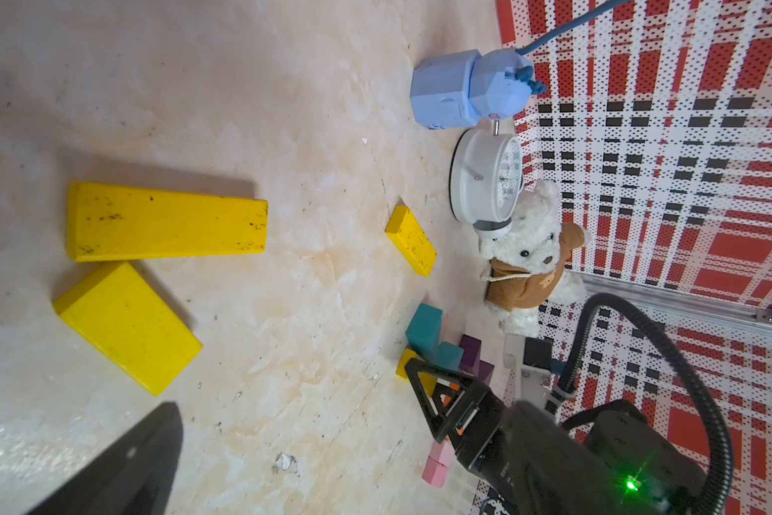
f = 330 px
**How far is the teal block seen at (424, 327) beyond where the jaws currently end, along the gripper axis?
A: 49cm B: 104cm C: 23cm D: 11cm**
C

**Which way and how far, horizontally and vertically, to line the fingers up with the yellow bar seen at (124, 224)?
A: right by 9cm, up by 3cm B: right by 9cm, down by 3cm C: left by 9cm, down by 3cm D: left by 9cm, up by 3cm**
D

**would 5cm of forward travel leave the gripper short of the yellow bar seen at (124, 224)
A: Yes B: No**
A

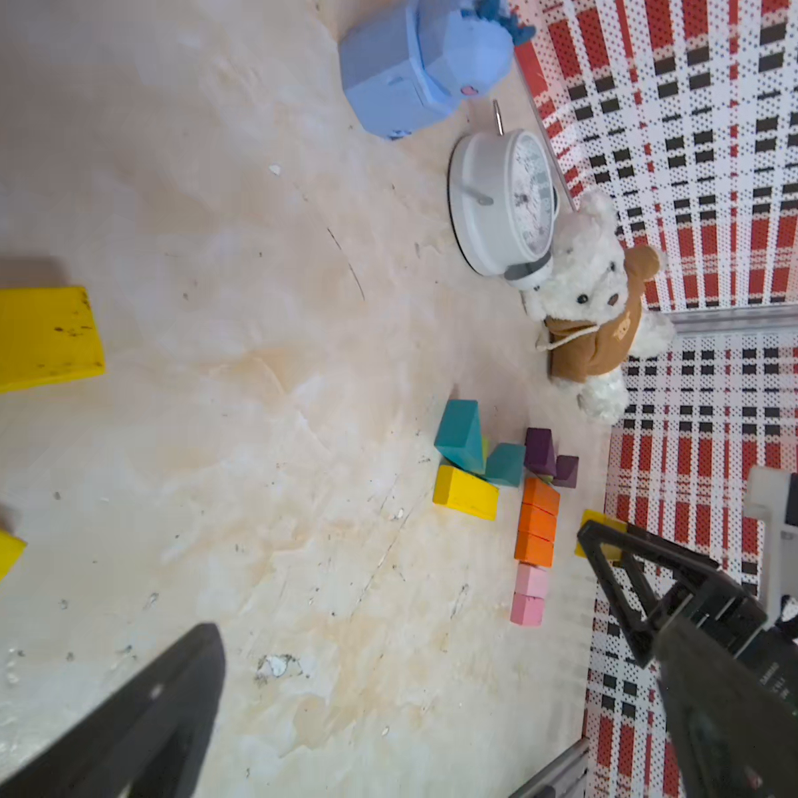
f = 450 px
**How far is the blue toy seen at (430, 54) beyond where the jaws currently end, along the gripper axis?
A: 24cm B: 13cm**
A

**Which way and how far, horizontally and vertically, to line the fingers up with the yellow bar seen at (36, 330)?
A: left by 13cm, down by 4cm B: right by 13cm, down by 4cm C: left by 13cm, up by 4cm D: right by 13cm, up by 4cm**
C

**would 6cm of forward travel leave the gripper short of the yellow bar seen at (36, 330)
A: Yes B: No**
A

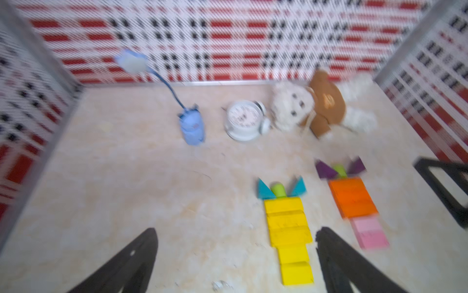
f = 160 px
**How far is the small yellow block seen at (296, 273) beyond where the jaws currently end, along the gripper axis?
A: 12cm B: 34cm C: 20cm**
A

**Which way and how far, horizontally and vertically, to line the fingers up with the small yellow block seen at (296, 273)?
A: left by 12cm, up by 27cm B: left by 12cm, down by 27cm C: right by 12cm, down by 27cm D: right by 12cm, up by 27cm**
C

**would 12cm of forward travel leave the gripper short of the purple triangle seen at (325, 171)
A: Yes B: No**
A

